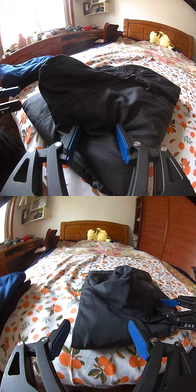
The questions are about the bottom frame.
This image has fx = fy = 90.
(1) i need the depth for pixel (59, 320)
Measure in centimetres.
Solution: 20.5 cm
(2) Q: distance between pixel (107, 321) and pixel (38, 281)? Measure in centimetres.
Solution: 38.4 cm
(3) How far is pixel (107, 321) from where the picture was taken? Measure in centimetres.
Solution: 15.4 cm
